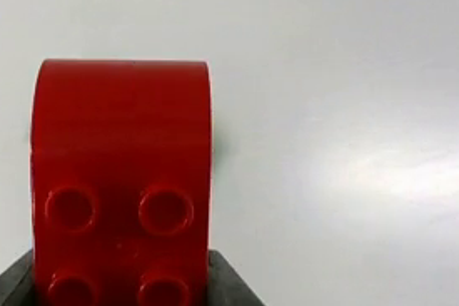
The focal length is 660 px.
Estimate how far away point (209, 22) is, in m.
0.416
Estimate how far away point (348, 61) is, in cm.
34.4
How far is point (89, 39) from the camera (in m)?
0.506
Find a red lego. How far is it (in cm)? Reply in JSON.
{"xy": [122, 186], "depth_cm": 11.4}
